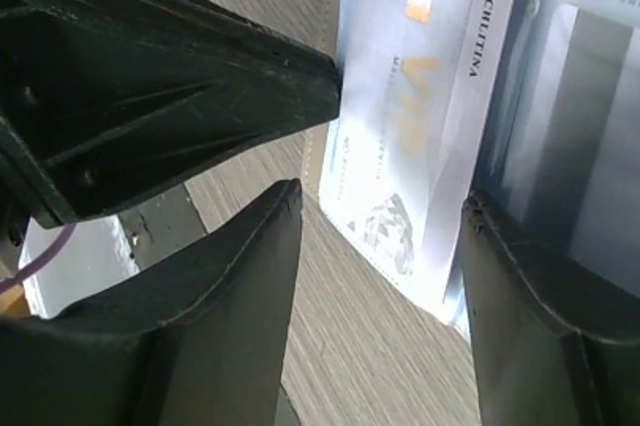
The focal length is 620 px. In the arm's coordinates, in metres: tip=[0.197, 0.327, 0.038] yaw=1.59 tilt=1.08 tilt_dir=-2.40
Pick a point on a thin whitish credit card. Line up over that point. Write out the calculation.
Thin whitish credit card: pixel (430, 18)
Going straight down, the gripper lands at: (423, 189)
Error right in the image: about 0.004 m
Error up in the image: about 0.043 m
Image right, in the arm's axes = (cos(yaw), sin(yaw)) = (cos(1.59), sin(1.59)) = (-0.019, 1.000)
Image up, in the arm's axes = (-sin(yaw), cos(yaw)) = (-1.000, -0.019)
Move = error right * image right + error up * image up = 0.004 * (-0.019, 1.000) + 0.043 * (-1.000, -0.019) = (-0.043, 0.003) m
Target = tip + move = (0.197, 0.327) + (-0.043, 0.003) = (0.154, 0.330) m
Length of the move = sqrt((-0.043)^2 + 0.003^2) = 0.043 m
Lined up already (within 0.02 m)? 0.043 >= 0.02, so no
